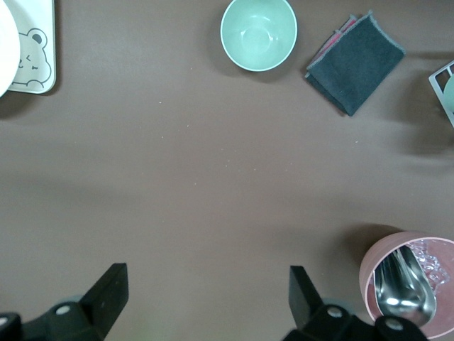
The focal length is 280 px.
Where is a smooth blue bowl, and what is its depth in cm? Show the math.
Location: (259, 30)
Opposite edges: (220, 35), (296, 35)
Size in pixels = 296 - 220 = 76 px
Real size ≈ 12.4 cm
Distance from the camera = focal length * real size / size in pixels = 280 * 12.4 / 76 = 45.7 cm
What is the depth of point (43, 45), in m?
0.49
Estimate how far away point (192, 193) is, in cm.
53.9
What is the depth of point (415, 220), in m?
0.54
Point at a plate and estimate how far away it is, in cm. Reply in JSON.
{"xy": [11, 58], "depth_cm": 48.2}
